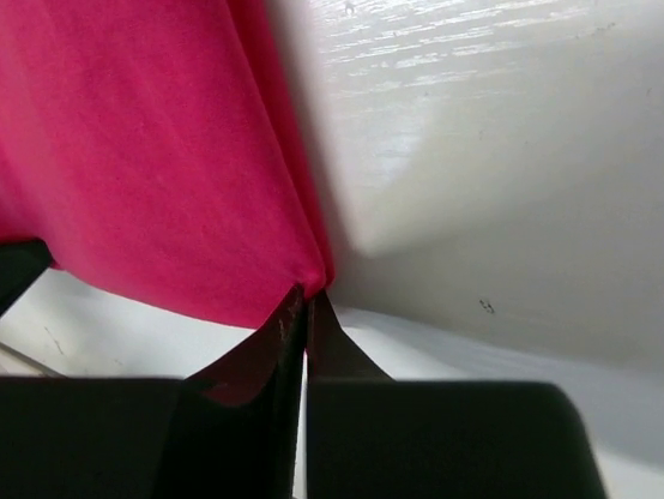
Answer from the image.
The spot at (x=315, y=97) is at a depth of 4.2 inches.
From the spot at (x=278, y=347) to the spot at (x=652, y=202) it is 2.9 inches.
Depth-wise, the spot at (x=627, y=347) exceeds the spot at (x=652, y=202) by 0.8 inches.
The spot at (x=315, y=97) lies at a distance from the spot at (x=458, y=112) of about 1.3 inches.
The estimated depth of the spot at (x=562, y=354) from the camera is 4.4 inches.
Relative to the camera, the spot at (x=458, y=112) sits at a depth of 3.6 inches.
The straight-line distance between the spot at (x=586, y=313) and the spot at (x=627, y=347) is 0.4 inches.
